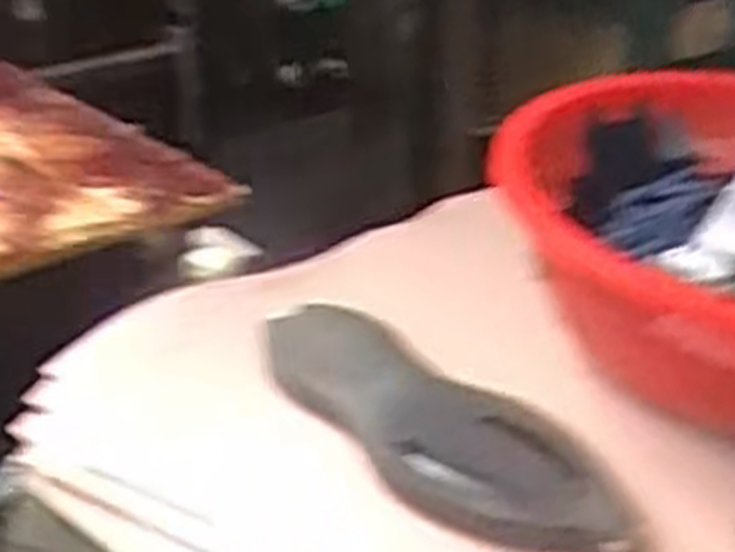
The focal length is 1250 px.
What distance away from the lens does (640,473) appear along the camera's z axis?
0.759 meters

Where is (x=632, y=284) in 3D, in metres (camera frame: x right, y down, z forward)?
(0.159, 0.005, 0.741)

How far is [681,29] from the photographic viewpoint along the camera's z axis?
1.804m

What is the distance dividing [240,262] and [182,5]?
1.555ft

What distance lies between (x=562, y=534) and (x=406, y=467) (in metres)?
0.110

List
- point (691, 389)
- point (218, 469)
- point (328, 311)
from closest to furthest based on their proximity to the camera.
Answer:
point (691, 389) → point (218, 469) → point (328, 311)

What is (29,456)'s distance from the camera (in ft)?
2.993

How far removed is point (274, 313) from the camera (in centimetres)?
94.3

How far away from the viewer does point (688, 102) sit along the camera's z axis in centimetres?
98.5

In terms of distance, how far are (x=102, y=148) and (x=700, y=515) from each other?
0.735 meters

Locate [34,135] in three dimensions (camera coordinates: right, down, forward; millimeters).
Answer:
(-325, -138, 1256)

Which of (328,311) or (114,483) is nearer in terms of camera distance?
(114,483)

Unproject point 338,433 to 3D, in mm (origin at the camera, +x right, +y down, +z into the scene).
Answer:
(-19, 105, 831)

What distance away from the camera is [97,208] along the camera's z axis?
1125 millimetres

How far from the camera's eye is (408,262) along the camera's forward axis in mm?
1060

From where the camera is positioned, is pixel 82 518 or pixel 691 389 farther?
pixel 82 518

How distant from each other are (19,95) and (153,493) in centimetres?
64.5

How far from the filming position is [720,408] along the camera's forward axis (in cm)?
75.9

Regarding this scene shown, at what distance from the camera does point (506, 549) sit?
2.363ft

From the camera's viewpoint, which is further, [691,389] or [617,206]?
[617,206]

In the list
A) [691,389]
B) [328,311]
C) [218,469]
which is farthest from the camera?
[328,311]

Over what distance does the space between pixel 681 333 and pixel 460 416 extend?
15.9 cm

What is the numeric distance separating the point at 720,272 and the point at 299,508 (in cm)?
29.7
